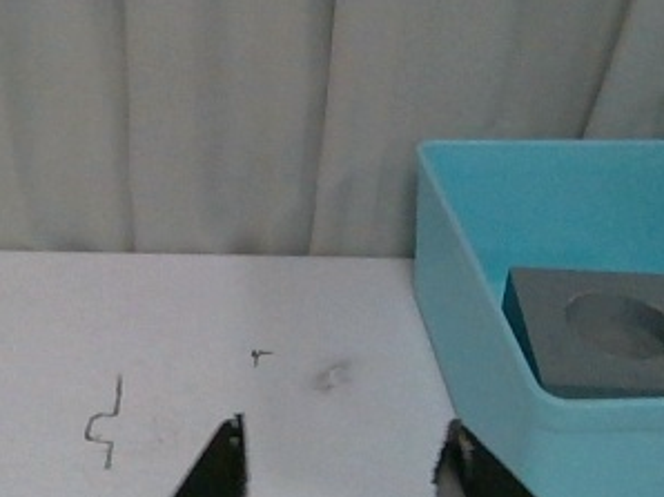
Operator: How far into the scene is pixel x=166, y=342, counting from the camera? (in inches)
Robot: In this image, the depth of pixel x=166, y=342 is roughly 20.3 in.
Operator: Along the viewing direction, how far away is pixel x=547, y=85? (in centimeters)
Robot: In camera coordinates, pixel x=547, y=85 has a depth of 54.9 cm.
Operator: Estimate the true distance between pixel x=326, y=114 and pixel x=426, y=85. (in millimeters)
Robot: The direct distance between pixel x=326, y=114 and pixel x=426, y=85 works out to 61 mm.
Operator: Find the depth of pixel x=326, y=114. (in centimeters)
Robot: The distance from the camera to pixel x=326, y=114 is 53.3 cm.
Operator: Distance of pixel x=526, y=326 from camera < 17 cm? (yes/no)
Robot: no
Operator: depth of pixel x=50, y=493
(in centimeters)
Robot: The distance between the lens and pixel x=50, y=493 is 41.2 cm.
